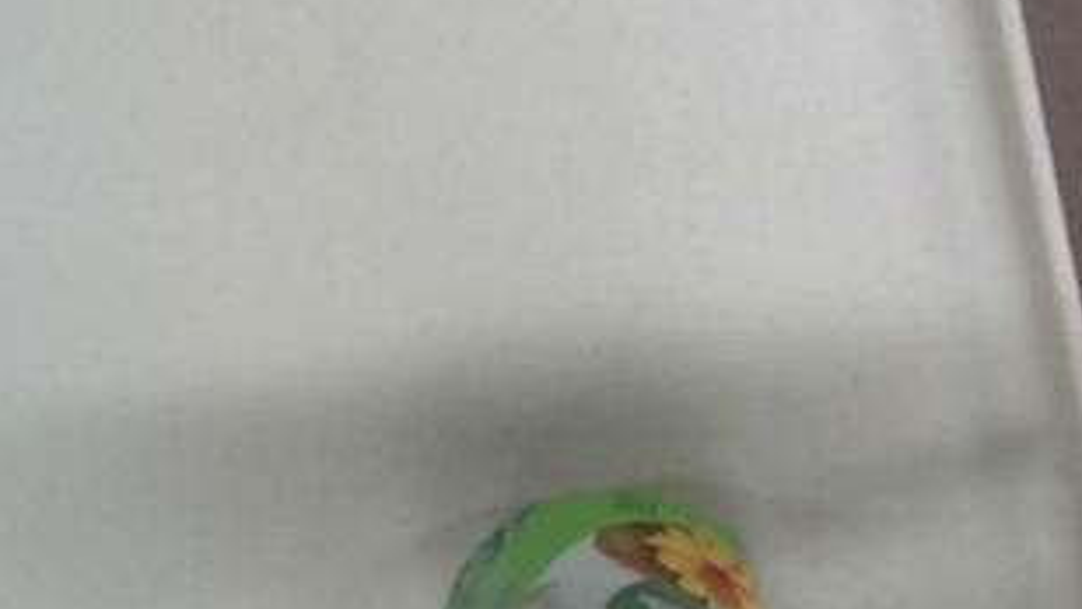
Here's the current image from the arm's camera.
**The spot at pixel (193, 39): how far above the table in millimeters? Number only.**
0

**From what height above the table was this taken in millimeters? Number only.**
216

